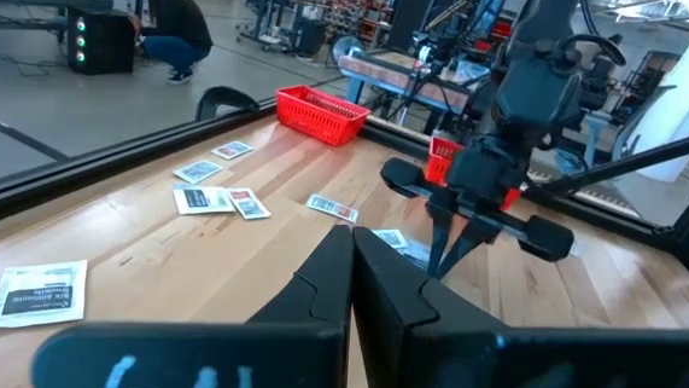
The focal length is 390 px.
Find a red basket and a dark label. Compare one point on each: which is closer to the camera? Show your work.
Red basket: at (313, 111), depth: about 66.0 cm
Dark label: at (25, 301), depth: about 25.1 cm
Comparison: 25.1 < 66.0
Closer: dark label
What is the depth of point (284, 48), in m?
4.03
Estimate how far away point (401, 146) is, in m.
0.73
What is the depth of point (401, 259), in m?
0.08
